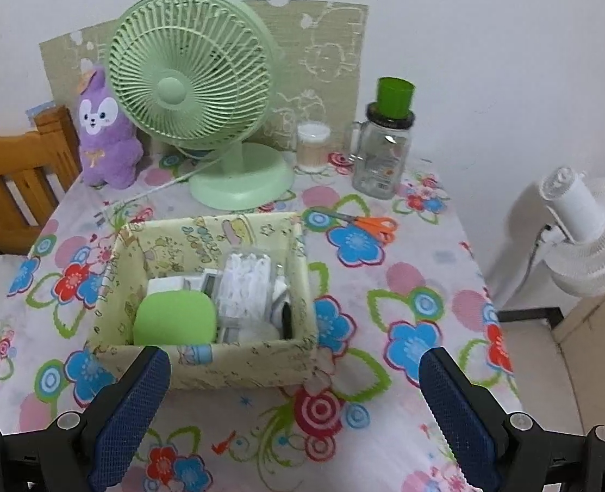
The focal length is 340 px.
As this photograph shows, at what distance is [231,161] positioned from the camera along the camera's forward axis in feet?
1.659

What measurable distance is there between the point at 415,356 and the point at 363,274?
0.126 metres

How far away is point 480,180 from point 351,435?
2.044 feet

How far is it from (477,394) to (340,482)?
249 mm

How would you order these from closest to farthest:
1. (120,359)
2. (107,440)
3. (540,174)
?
(107,440)
(120,359)
(540,174)

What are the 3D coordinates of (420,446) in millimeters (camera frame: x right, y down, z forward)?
(119, 197, 274)

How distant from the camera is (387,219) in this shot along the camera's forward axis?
494 mm

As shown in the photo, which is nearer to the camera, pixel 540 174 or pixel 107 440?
pixel 107 440

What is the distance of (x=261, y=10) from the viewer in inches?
16.88

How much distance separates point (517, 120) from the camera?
1.819ft

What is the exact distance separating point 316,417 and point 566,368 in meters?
1.379

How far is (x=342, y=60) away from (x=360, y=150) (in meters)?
0.166

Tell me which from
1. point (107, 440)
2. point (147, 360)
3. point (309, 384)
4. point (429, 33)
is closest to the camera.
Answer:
point (107, 440)

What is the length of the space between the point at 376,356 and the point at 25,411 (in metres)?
0.427

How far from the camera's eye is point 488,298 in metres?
0.401

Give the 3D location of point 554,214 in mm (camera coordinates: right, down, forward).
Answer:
(510, -69, 536)

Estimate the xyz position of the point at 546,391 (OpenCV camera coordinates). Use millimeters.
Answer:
(974, 560, 975)

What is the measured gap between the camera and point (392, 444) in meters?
0.278

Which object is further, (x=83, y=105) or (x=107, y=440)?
(x=83, y=105)

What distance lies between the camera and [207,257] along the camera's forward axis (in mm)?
371

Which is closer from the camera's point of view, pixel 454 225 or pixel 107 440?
pixel 107 440

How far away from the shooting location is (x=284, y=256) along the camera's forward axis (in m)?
0.380

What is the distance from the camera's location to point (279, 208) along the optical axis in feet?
1.642
